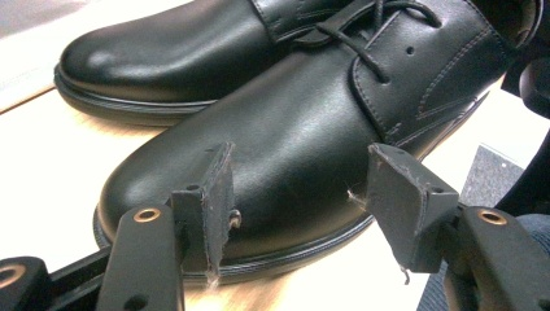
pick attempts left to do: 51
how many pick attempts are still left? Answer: there are 51 pick attempts left.
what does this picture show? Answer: a pair of black leather lace-up shoes on a light wood-coloured surface, with dark gripper jaws in front of them.
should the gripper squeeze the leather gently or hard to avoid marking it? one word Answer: gently
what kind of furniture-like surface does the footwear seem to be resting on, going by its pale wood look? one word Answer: table
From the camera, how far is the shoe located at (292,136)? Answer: 12.8 cm
